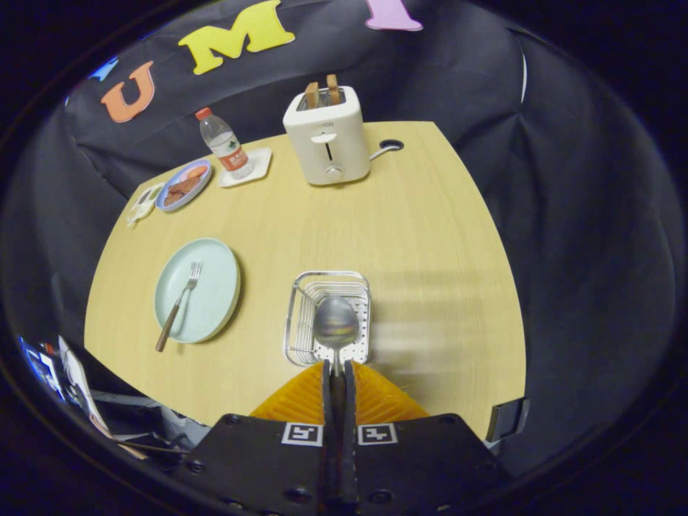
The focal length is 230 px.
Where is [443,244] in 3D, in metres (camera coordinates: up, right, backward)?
(0.024, 0.153, -0.331)

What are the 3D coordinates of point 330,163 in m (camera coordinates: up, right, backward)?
(0.184, -0.023, -0.362)

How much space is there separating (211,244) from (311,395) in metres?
0.383

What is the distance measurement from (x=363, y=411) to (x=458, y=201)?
400 millimetres

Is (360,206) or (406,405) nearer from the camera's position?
(406,405)

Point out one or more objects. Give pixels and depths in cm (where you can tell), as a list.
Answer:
- wire cutlery holder (307, 315)
- plate (213, 287): 35.3 cm

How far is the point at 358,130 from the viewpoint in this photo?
309 millimetres

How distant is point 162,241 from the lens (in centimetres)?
44.5

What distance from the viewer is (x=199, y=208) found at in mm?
475

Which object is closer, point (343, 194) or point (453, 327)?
point (453, 327)

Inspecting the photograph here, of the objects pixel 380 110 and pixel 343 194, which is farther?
pixel 380 110

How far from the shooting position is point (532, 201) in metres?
0.512

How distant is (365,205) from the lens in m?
0.391

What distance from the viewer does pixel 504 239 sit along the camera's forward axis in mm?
692

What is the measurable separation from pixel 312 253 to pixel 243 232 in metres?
0.157

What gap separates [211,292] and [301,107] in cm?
42.2

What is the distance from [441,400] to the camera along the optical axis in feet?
0.704

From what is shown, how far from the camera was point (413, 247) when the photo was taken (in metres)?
0.337
